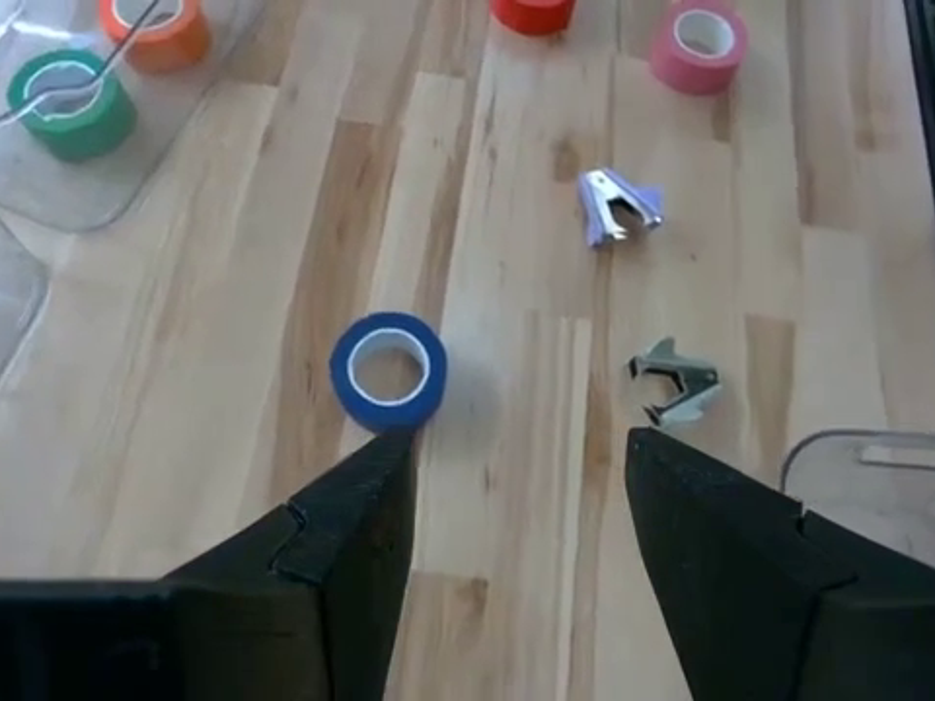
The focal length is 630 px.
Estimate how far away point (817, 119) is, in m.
0.438
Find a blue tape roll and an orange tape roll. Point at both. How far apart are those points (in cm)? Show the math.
Blue tape roll: at (390, 330), depth ≈ 33.7 cm
Orange tape roll: at (170, 47), depth ≈ 40.2 cm
Offset in the image plane ≈ 23.8 cm
Depth offset = 40.2 − 33.7 = 6.5 cm
Straight-line distance = √(offset in the image plane² + depth offset²) = √(23.8² + 6.5²) = 24.7 cm
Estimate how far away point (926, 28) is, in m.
0.476
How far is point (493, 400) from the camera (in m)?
0.353
